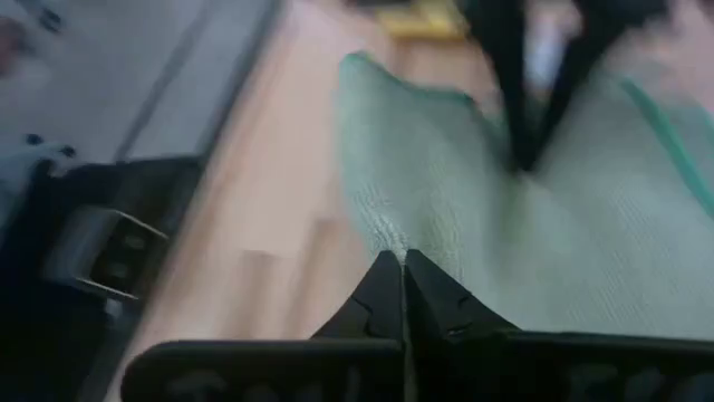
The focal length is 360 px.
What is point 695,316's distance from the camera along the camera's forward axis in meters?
0.144

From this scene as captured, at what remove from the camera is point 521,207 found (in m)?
0.179

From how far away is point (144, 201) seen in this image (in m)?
0.232

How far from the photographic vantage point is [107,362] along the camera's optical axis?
22.1 centimetres

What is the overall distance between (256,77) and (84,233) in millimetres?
183

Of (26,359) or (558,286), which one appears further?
(26,359)

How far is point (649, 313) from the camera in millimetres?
148

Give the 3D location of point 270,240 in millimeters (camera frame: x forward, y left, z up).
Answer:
(231, 56, -24)

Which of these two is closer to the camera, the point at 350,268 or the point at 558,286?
the point at 558,286

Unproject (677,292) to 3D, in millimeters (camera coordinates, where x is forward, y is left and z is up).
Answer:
(149, -133, -37)

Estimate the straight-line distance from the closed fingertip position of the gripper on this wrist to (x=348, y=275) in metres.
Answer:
0.098

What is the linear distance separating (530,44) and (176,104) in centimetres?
30.4

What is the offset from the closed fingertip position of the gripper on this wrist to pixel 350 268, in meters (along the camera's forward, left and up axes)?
(0.096, 0.015, -0.019)

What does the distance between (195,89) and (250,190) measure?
0.146 metres

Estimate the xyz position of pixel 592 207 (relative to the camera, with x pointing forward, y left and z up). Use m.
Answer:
(0.174, -0.113, -0.002)

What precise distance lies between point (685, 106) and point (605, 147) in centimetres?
5.1

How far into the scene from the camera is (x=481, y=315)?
2.64 inches

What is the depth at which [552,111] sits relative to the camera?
16.2cm

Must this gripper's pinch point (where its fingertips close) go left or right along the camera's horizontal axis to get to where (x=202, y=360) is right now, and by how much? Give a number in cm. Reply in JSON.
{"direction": "left", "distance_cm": 2.6}

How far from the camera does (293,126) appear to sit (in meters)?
0.274

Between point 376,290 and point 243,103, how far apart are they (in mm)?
271

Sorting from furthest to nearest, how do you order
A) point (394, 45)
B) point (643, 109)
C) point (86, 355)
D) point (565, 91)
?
point (394, 45) > point (86, 355) > point (643, 109) > point (565, 91)

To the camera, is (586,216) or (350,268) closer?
(586,216)

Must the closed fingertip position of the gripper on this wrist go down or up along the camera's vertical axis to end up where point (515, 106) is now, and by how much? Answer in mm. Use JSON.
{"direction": "up", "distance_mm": 62}

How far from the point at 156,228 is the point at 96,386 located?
99mm

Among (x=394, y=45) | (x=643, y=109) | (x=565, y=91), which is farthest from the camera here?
(x=394, y=45)

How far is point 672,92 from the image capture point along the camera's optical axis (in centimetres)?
19.8
